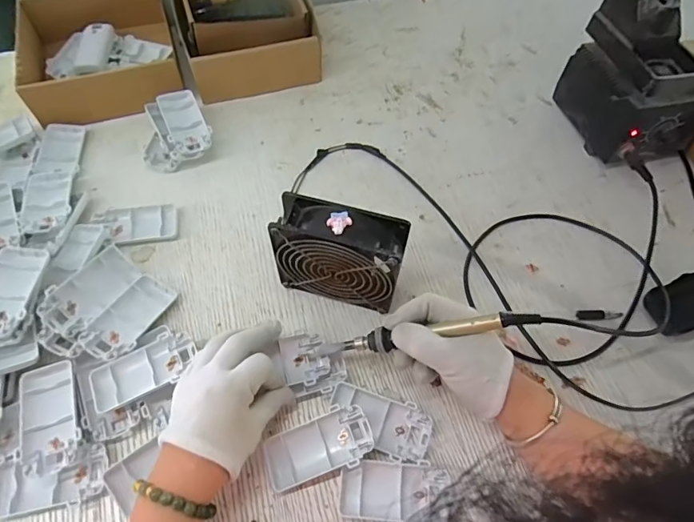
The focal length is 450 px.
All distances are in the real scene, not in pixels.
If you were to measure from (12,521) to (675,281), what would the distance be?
668mm

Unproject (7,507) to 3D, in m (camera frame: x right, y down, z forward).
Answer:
(-0.288, 0.208, 0.384)

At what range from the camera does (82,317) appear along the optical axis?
1.452ft

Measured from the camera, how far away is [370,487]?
1.288 feet

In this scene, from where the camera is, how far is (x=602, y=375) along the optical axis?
0.453 m

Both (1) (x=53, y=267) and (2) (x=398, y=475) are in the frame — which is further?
(1) (x=53, y=267)

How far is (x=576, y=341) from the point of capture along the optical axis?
1.530 feet

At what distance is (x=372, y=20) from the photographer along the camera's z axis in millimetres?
700

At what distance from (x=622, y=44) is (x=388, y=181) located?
0.311 metres

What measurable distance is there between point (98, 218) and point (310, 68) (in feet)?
1.096

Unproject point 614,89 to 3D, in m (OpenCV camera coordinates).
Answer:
(0.312, -0.200, 0.529)

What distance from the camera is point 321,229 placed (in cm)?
39.3

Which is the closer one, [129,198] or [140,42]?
[129,198]

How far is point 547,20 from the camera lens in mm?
707

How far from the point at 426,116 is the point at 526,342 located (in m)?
0.326

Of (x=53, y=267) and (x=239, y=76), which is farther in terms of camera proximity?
(x=239, y=76)

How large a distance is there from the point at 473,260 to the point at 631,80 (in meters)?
0.283

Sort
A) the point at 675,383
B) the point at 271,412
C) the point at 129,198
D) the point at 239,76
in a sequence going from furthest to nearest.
the point at 239,76
the point at 129,198
the point at 675,383
the point at 271,412

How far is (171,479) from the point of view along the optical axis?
0.334 metres

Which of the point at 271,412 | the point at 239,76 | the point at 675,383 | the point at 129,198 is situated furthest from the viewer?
the point at 239,76

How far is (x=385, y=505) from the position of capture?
1.259ft

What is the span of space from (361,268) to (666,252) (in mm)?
355

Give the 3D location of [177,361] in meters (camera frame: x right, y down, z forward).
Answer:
(-0.164, 0.097, 0.437)
